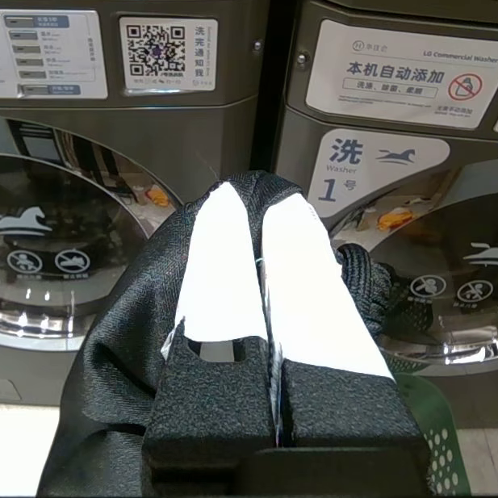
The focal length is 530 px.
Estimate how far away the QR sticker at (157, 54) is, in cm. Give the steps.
Actual size ≈ 9.7 cm
Opposite edges: (123, 54), (215, 54)
Apparent size = 215 − 123 = 92 px
Depth = focal length × actual size ÷ apparent size = 530 × 9.7 ÷ 92 = 55.9 cm
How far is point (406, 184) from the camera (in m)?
0.656
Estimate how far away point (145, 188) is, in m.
0.715
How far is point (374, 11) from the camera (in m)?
0.504
